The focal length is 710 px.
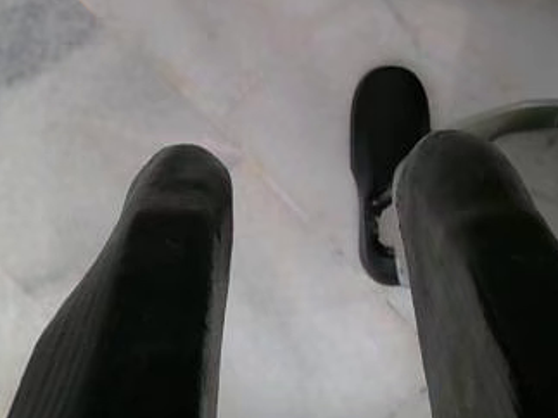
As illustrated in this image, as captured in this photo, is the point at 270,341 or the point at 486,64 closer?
the point at 486,64

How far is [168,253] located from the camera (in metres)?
0.072

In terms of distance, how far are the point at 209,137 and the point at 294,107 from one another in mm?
81

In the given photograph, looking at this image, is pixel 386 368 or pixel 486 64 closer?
pixel 486 64

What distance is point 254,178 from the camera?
0.642 m

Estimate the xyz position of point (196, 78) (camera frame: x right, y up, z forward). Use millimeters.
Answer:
(-75, 118, 625)

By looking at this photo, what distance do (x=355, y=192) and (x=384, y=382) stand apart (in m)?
0.180

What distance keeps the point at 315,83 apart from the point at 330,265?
0.544ft

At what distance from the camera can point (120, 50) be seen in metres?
0.625

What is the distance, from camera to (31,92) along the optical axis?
63.9cm

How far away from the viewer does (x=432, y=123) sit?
0.617 m

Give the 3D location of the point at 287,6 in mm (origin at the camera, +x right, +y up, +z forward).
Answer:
(7, 179, 606)

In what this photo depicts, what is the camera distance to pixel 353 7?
23.71 inches

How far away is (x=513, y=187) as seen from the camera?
85 mm

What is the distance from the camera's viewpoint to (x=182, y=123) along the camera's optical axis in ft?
2.084

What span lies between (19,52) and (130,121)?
12.1 centimetres

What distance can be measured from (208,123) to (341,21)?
150 millimetres

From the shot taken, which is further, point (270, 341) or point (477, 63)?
point (270, 341)

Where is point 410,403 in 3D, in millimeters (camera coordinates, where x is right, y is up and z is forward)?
(121, -178, 678)

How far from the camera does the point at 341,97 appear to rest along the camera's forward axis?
2.034 ft

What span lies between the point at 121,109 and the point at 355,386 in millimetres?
334
